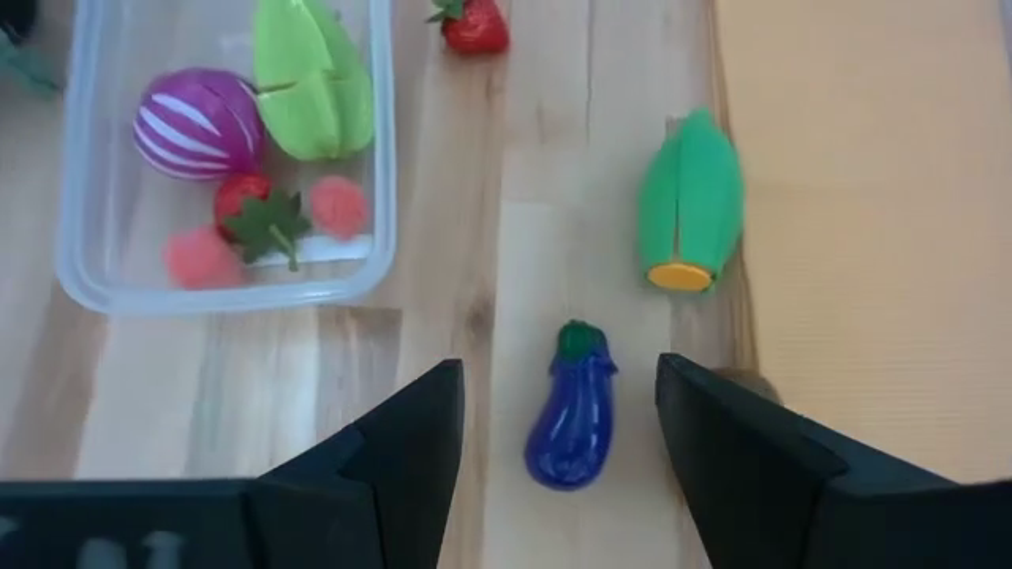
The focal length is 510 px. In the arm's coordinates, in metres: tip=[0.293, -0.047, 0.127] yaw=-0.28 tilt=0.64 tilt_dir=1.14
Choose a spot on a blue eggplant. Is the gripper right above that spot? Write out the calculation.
Blue eggplant: at (571, 433)
Going straight down, the gripper lands at: (502, 411)
Offset right in the image: about 0.026 m
Offset up in the image: about -0.010 m
Image right, in the arm's axes = (cos(yaw), sin(yaw)) = (cos(-0.28), sin(-0.28)) = (0.961, -0.276)
Image up, in the arm's axes = (-sin(yaw), cos(yaw)) = (0.276, 0.961)
Move = offset right * image right + offset up * image up = 0.026 * (0.961, -0.276) + (-0.010) * (0.276, 0.961) = (0.022, -0.017) m
New position = tip + move = (0.293, -0.047) + (0.022, -0.017) = (0.315, -0.064) m
Distance to move = sqrt(0.022^2 + (-0.017)^2) = 0.028 m
Lined up (within 0.02 m)? 0.028 >= 0.02, so no
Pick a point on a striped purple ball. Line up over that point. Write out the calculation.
Striped purple ball: at (198, 125)
Going straight down, the gripper lands at: (502, 411)
Offset right in the image: about -0.128 m
Offset up in the image: about 0.109 m
Image right, in the arm's axes = (cos(yaw), sin(yaw)) = (cos(-0.28), sin(-0.28)) = (0.961, -0.276)
Image up, in the arm's axes = (-sin(yaw), cos(yaw)) = (0.276, 0.961)
Move = offset right * image right + offset up * image up = -0.128 * (0.961, -0.276) + 0.109 * (0.276, 0.961) = (-0.093, 0.140) m
New position = tip + move = (0.293, -0.047) + (-0.093, 0.140) = (0.200, 0.093) m
Distance to move = sqrt((-0.093)^2 + 0.140^2) = 0.168 m
Lined up to begin with (within 0.02 m)? 0.168 >= 0.02, so no
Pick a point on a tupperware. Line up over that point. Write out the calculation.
Tupperware: at (106, 206)
Going straight down, the gripper lands at: (502, 411)
Offset right in the image: about -0.160 m
Offset up in the image: about 0.076 m
Image right, in the arm's axes = (cos(yaw), sin(yaw)) = (cos(-0.28), sin(-0.28)) = (0.961, -0.276)
Image up, in the arm's axes = (-sin(yaw), cos(yaw)) = (0.276, 0.961)
Move = offset right * image right + offset up * image up = -0.160 * (0.961, -0.276) + 0.076 * (0.276, 0.961) = (-0.133, 0.117) m
New position = tip + move = (0.293, -0.047) + (-0.133, 0.117) = (0.160, 0.070) m
Distance to move = sqrt((-0.133)^2 + 0.117^2) = 0.177 m
Lined up to begin with (within 0.02 m)? 0.177 >= 0.02, so no
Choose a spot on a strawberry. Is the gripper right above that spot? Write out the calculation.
Strawberry: at (244, 187)
Going straight down, the gripper lands at: (502, 411)
Offset right in the image: about -0.113 m
Offset up in the image: about 0.090 m
Image right, in the arm's axes = (cos(yaw), sin(yaw)) = (cos(-0.28), sin(-0.28)) = (0.961, -0.276)
Image up, in the arm's axes = (-sin(yaw), cos(yaw)) = (0.276, 0.961)
Move = offset right * image right + offset up * image up = -0.113 * (0.961, -0.276) + 0.090 * (0.276, 0.961) = (-0.084, 0.118) m
New position = tip + move = (0.293, -0.047) + (-0.084, 0.118) = (0.209, 0.071) m
Distance to move = sqrt((-0.084)^2 + 0.118^2) = 0.145 m
Lined up (within 0.02 m)? 0.145 >= 0.02, so no
